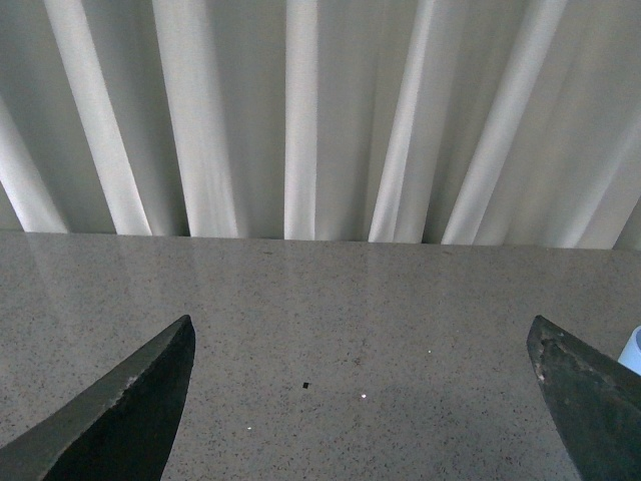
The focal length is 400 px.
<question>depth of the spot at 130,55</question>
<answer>512 mm</answer>
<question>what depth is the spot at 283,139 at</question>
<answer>586 mm</answer>
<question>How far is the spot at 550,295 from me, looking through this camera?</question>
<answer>546 mm</answer>
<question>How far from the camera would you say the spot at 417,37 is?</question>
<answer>460 mm</answer>
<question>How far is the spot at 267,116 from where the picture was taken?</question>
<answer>569 mm</answer>
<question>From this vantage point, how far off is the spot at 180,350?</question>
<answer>90 mm</answer>
